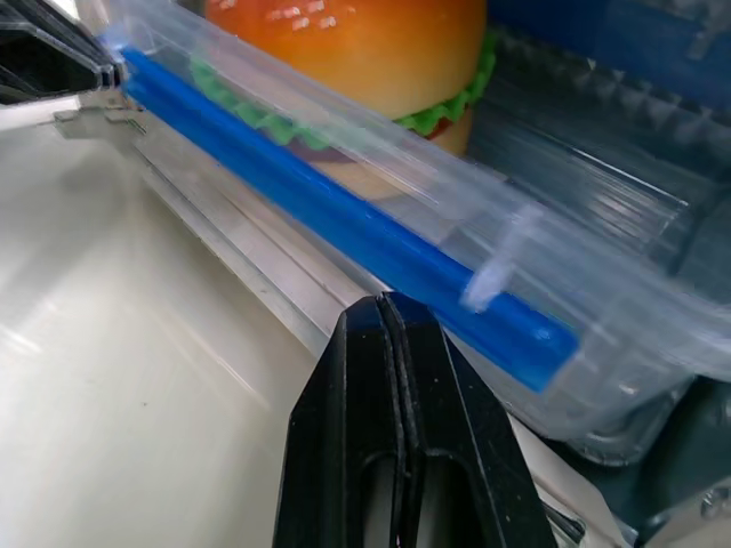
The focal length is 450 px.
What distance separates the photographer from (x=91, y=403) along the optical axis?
166mm

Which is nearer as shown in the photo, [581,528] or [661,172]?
[581,528]

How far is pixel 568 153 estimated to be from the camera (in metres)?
0.214

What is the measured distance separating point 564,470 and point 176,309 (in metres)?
0.148

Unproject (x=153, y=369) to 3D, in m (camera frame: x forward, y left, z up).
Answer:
(0.172, 0.079, -0.037)

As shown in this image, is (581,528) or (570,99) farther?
(570,99)

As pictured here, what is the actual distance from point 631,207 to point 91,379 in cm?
23.5

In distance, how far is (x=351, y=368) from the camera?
6.7cm

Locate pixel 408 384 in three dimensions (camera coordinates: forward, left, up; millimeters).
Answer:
(66, -7, -16)

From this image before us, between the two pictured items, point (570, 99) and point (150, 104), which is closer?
point (150, 104)

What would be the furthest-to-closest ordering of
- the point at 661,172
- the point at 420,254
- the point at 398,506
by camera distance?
the point at 661,172 → the point at 420,254 → the point at 398,506

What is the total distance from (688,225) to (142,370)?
23.1 cm

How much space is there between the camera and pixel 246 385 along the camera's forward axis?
0.168 m

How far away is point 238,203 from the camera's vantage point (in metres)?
0.161

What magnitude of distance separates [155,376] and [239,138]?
10.2cm

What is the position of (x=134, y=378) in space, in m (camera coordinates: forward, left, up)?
(0.170, 0.086, -0.040)

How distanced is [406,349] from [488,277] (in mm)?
30

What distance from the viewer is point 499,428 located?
0.203 ft

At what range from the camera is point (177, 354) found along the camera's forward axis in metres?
0.174

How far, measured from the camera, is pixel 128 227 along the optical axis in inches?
7.78

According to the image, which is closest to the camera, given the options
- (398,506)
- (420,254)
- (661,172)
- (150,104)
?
(398,506)

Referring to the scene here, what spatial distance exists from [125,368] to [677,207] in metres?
0.239

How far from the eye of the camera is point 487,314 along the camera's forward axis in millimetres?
88
